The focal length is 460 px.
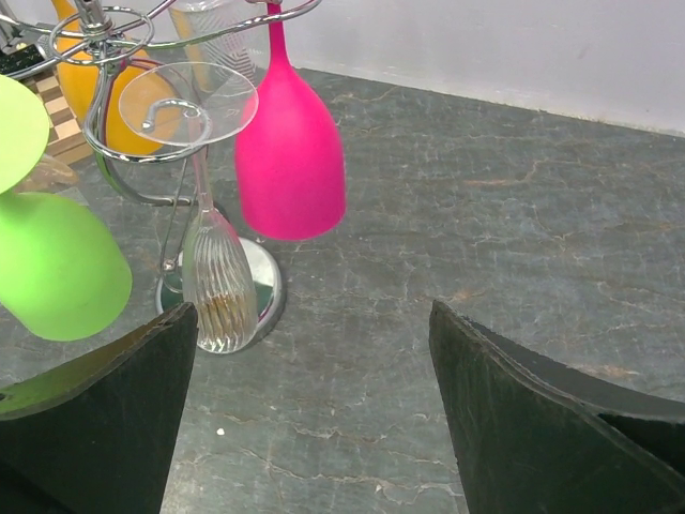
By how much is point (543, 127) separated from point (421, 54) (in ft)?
0.672

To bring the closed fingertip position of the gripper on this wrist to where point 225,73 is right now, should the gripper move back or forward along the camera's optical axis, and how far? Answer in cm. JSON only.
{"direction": "forward", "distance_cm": 6.5}

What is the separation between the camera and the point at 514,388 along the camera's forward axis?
8.8 cm

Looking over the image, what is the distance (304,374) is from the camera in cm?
47.4

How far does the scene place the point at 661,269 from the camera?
543 mm

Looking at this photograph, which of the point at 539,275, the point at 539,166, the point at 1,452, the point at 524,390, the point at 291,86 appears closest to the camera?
the point at 1,452

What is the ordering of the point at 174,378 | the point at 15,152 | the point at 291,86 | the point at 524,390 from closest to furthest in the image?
1. the point at 524,390
2. the point at 174,378
3. the point at 15,152
4. the point at 291,86

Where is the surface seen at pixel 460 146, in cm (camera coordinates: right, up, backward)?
(16.2, 15.2, -64.6)

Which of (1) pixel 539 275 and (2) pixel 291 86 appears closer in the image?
(2) pixel 291 86

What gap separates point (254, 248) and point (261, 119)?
26.1 cm

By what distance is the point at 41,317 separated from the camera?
26.7 cm

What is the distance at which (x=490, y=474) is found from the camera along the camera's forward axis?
100mm

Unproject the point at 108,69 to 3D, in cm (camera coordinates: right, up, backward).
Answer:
(-12.7, 10.2, -24.3)

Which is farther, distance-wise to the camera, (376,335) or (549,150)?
(549,150)

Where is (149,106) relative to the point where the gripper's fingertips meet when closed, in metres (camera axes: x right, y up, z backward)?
(-0.075, 0.084, -0.050)

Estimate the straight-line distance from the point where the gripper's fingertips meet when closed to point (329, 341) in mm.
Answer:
352

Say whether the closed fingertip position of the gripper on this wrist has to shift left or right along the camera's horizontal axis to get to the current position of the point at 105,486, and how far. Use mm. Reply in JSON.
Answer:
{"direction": "left", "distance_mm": 34}

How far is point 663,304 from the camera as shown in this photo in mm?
519

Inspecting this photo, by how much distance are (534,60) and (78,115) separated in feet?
1.913

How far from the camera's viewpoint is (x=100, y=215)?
582 mm

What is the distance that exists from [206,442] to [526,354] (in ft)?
1.343

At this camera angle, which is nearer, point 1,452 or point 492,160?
point 1,452

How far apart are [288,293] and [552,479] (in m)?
0.460

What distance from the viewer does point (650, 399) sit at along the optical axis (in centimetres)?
7.6

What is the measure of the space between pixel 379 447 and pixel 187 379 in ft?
1.130

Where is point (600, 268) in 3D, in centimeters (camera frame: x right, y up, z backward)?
(29.5, -1.3, -54.4)

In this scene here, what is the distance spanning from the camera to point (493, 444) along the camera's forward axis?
9.7 cm
